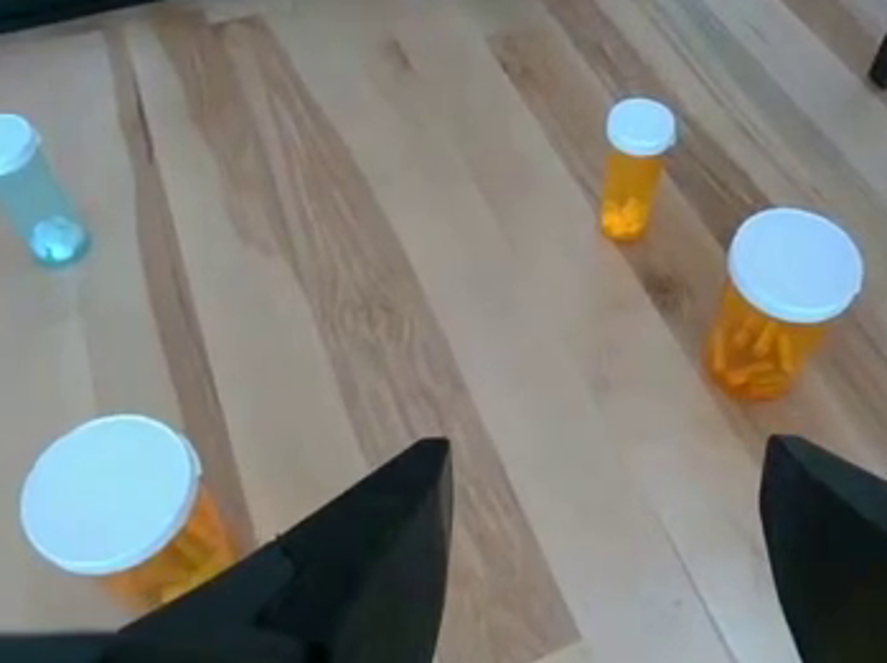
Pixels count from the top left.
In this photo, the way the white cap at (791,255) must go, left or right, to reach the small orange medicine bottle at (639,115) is left.
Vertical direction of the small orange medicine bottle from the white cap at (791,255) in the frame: up
